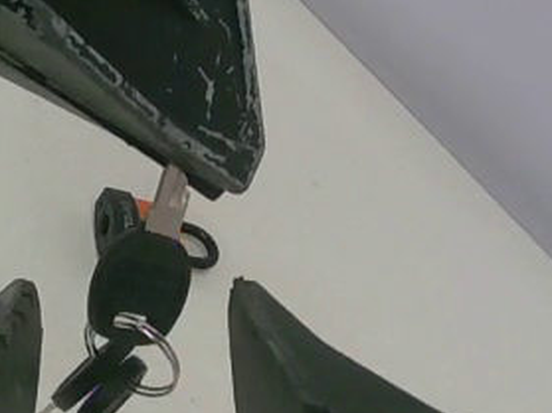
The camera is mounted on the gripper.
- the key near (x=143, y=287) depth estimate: 6 inches
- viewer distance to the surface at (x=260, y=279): 18 inches
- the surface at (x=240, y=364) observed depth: 5 inches
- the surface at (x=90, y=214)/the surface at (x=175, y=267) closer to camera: the surface at (x=175, y=267)
